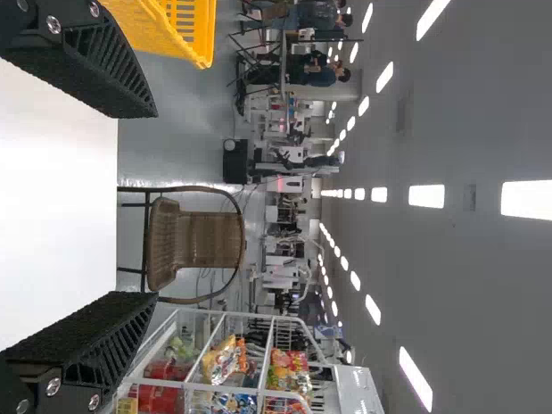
Pick the nearer of point 524,112 and point 404,160.
Answer:
Point 524,112
From the camera, how far is point 450,364? A rough figure will do.
Answer:
3.7 m
How much distance separates the camera from point 127,18? A rough figure will do.
Answer:
0.4 m
Camera-to-point 188,385 range? A rough figure will do.
Answer:
1.3 m
What's the distance from my viewpoint to point 540,402? A rough figure will do.
Answer:
2.4 m
Depth estimate for point 530,192, please. A rough figure will do.
Answer:
2.5 m
Let me check the distance from point 127,18 to point 530,192. A rough figure will do.
Answer:
2.9 m
